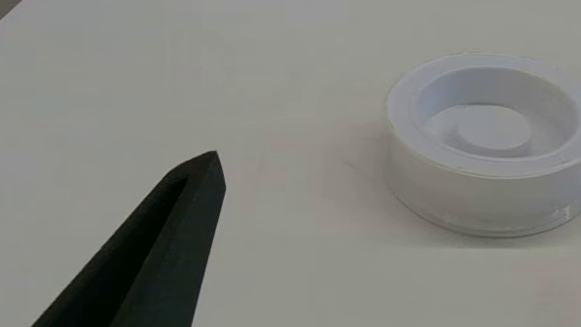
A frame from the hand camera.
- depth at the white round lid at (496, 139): 28.0 cm.
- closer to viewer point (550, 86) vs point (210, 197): Point (210, 197).
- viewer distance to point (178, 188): 11.0 cm.
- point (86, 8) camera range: 48.7 cm.
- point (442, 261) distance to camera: 25.5 cm.
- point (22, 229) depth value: 30.4 cm.
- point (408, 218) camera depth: 27.8 cm.
